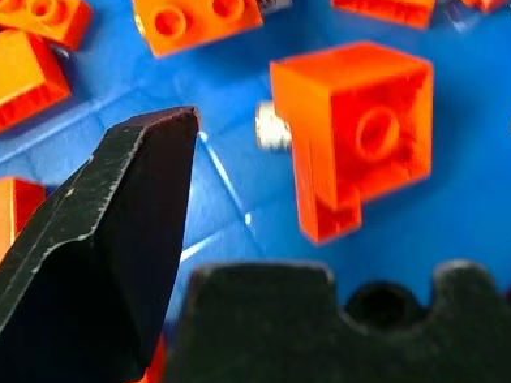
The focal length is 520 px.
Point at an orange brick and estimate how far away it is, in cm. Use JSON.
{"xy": [355, 132], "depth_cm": 11.9}
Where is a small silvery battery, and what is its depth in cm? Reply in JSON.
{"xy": [270, 127], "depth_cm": 13.8}
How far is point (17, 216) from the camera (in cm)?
13.1
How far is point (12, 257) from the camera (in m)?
0.059
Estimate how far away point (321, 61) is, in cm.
12.9
